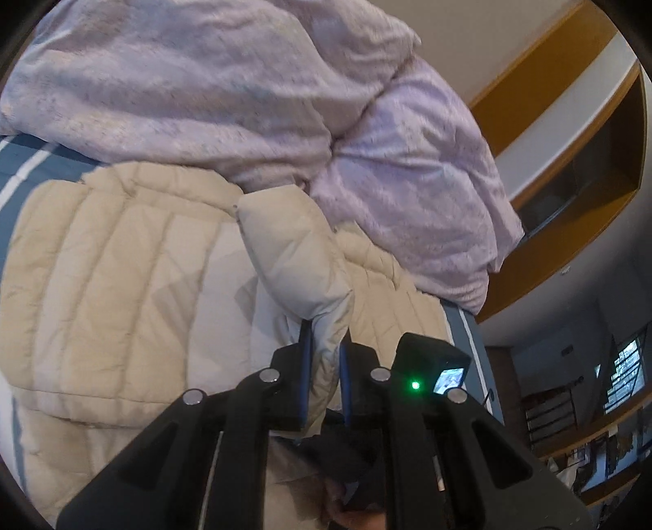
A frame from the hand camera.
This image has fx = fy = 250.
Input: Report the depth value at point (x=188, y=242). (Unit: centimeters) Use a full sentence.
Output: The estimated depth of point (x=188, y=242) from the camera is 20.5 cm.
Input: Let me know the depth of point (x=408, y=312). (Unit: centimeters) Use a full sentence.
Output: Point (x=408, y=312) is at a depth of 38.0 cm.
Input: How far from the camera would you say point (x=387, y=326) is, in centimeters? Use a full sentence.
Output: Relative to the camera, point (x=387, y=326) sits at a depth of 33.6 cm.
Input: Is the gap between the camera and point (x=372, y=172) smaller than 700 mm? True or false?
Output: True
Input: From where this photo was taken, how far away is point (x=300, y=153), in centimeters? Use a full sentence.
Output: The z-distance from the camera to point (x=300, y=153) is 30.8 cm.
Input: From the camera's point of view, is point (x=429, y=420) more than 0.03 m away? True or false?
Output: True
